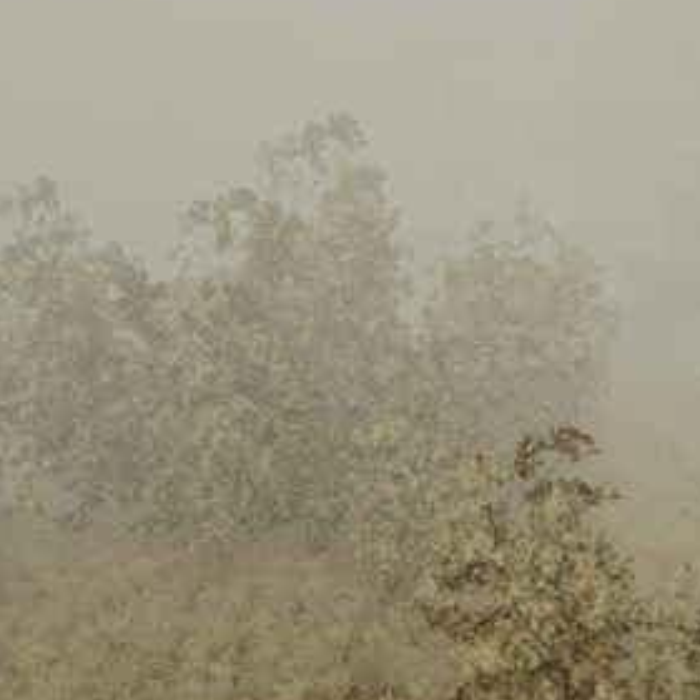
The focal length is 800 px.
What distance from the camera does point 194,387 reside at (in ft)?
42.5

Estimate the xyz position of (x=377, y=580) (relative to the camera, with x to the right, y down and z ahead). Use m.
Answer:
(0.48, 4.08, 13.62)

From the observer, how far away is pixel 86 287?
1587cm

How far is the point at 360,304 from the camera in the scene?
1613 centimetres

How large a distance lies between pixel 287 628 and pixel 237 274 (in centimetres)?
626

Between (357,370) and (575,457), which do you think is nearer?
(575,457)

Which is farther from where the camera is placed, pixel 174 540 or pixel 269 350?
pixel 174 540

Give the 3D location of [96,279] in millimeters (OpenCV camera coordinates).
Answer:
(-4881, -1208, 16107)

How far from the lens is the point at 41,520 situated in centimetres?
1863

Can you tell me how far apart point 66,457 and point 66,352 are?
213 cm

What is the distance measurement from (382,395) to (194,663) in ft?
20.7

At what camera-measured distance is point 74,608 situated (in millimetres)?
13908

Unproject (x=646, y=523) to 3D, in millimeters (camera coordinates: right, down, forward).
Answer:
(5678, 3354, 15029)

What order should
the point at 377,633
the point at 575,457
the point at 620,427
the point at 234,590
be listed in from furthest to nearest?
the point at 620,427, the point at 234,590, the point at 377,633, the point at 575,457

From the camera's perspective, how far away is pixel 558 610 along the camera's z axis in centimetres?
615

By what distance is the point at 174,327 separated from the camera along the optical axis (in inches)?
615

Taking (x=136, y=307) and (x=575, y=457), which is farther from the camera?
(x=136, y=307)

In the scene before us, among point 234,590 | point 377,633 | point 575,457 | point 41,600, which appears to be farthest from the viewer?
point 41,600

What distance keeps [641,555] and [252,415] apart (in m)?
7.21

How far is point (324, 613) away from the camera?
13.0 m
